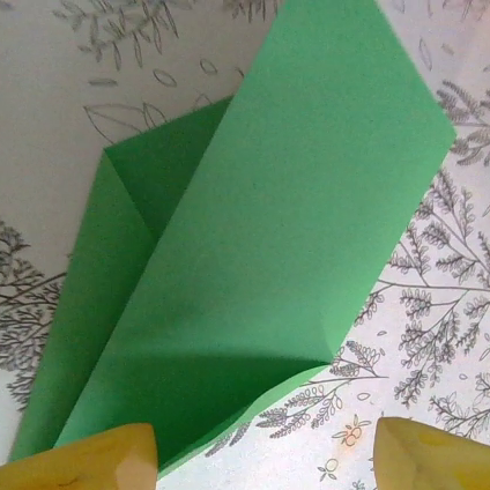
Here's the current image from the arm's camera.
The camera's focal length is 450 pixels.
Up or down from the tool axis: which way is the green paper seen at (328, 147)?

up

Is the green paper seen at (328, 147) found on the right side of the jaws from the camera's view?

Yes

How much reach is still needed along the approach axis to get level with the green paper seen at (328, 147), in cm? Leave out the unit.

8.8

